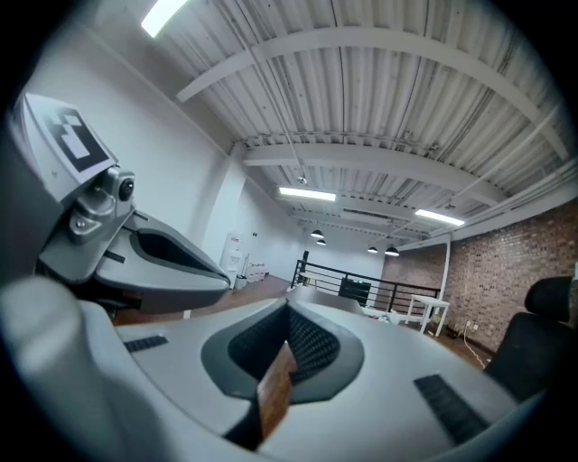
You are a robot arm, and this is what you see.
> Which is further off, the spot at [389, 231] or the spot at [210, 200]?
The more distant is the spot at [389, 231].
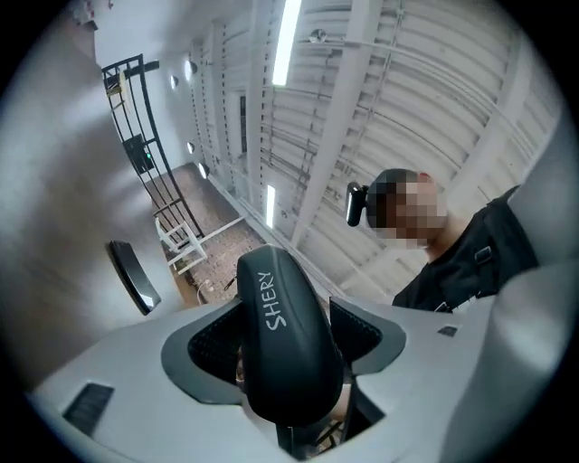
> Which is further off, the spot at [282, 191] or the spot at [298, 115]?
The more distant is the spot at [282, 191].
